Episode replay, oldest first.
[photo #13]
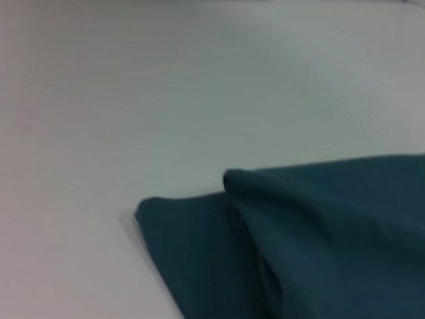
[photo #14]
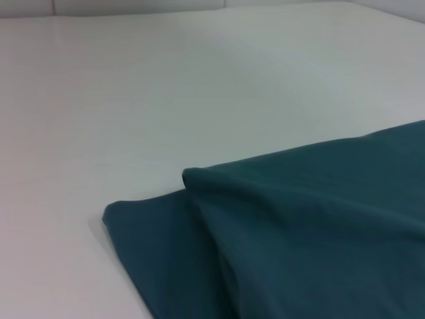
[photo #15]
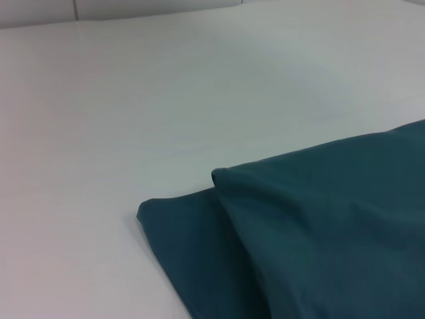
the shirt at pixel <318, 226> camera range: 302 mm.
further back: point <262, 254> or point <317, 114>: Point <317, 114>.
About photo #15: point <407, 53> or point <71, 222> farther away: Point <407, 53>.
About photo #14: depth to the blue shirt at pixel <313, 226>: 301 mm.
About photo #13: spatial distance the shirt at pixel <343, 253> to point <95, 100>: 304 mm.
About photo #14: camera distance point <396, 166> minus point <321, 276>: 133 mm.
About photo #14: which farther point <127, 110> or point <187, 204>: Point <127, 110>.
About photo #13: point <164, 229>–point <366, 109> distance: 334 mm.
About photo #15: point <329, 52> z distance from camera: 694 mm.
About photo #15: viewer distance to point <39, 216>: 333 mm.
